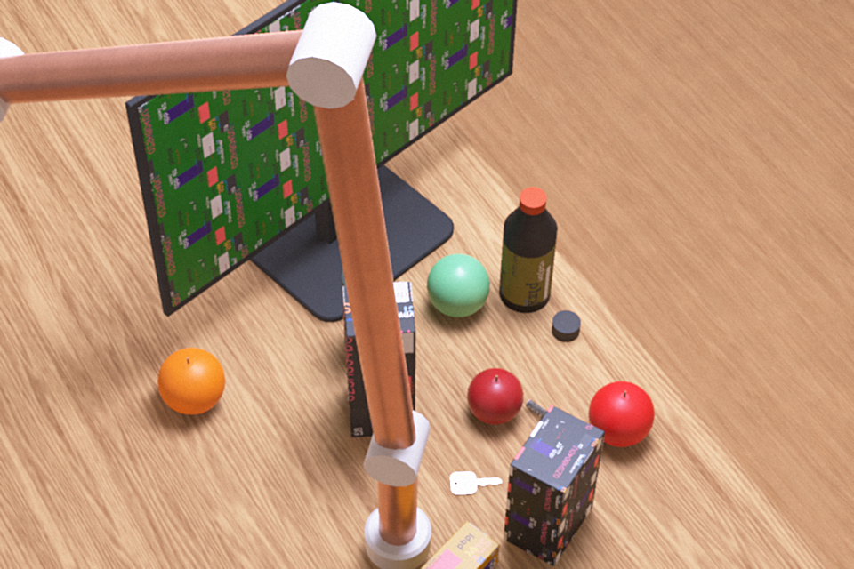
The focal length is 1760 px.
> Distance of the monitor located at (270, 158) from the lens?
around 1.91 m
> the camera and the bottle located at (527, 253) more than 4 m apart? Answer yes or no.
no
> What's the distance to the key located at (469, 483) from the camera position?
around 1.94 m
